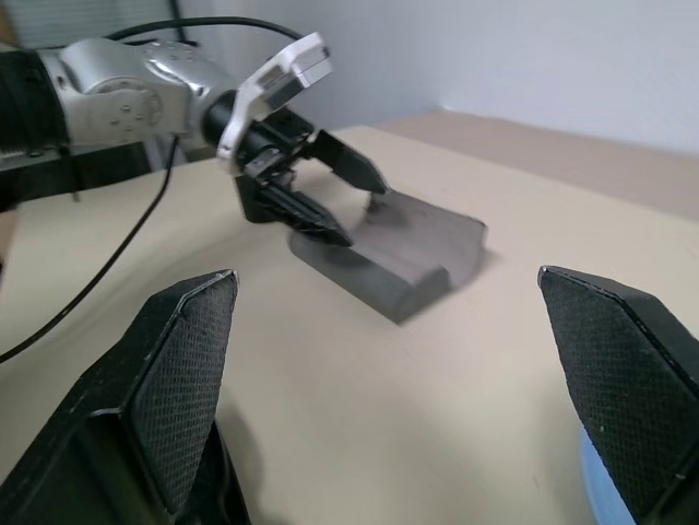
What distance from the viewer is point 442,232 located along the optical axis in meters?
0.390

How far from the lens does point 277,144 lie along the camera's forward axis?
1.077 feet

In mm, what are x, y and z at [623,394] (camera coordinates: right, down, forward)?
(45, 22, 71)

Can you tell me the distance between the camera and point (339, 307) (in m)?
0.346

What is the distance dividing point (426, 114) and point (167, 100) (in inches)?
25.84

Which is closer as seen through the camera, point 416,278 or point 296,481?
point 296,481

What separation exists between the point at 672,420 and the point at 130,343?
0.080 m

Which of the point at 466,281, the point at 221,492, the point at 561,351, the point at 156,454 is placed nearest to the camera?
the point at 156,454

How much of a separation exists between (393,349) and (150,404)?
251 millimetres

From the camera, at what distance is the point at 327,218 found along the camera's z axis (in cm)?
34.5

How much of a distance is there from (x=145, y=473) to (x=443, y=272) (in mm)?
293

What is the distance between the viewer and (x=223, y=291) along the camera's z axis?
0.304 ft

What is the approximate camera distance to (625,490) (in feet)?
0.227

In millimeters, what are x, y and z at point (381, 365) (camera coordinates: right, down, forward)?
(24, 70, 289)

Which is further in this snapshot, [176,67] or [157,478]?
[176,67]

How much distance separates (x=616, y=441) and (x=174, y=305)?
78 mm

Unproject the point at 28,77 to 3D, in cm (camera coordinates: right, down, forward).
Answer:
(-19.7, -11.4, 26.6)

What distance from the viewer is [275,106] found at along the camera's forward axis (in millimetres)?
306

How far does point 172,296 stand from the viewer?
0.078 m

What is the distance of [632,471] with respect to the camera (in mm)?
68

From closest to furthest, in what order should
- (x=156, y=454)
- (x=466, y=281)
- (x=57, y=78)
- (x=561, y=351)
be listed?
(x=156, y=454)
(x=561, y=351)
(x=57, y=78)
(x=466, y=281)

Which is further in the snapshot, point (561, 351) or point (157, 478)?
point (561, 351)

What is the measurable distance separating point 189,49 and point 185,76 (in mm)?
35
